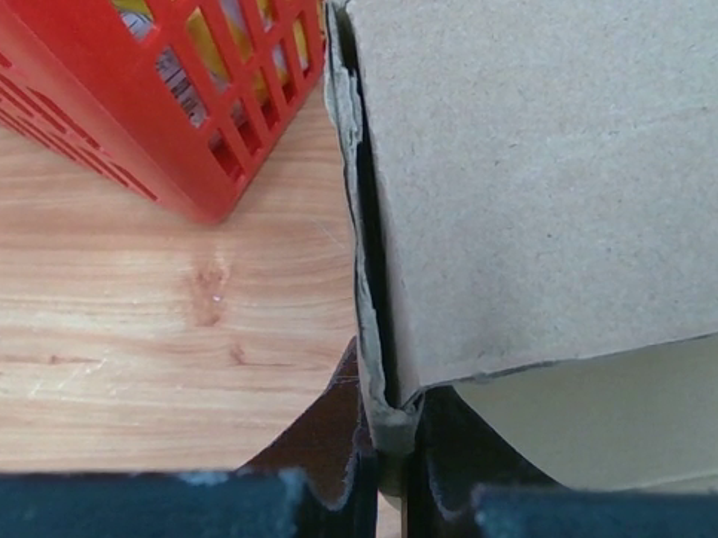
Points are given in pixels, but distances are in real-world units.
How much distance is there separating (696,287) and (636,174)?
0.018 meters

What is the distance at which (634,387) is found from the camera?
23.3 cm

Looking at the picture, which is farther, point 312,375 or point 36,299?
point 36,299

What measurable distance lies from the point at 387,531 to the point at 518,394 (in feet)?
0.548

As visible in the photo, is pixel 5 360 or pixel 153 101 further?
pixel 5 360

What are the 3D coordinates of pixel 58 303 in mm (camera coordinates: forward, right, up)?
(278, -126, -15)

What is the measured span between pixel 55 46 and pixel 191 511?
14.2 cm

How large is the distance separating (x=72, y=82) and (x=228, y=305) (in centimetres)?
12.7

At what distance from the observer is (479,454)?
8.4cm

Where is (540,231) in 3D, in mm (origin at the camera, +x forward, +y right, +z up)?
(85, 24, 5)

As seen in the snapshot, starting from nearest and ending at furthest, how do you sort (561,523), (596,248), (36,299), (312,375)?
(561,523) < (596,248) < (312,375) < (36,299)

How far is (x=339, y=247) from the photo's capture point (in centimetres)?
27.3

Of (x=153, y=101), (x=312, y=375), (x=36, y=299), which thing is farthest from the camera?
(x=36, y=299)

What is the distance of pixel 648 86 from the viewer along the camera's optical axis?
3.59 inches

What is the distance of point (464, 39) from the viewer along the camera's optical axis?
0.097 m

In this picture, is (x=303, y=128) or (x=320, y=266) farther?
(x=303, y=128)

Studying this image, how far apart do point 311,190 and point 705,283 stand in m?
0.218

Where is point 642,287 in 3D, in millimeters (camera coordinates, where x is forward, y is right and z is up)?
(81, 37, -2)

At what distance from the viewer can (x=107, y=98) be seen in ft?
0.556

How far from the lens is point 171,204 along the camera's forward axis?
9.81 inches

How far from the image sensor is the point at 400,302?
8.5 centimetres

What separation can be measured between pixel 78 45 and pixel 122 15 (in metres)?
0.018

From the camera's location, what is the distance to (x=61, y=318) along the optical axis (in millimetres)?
275
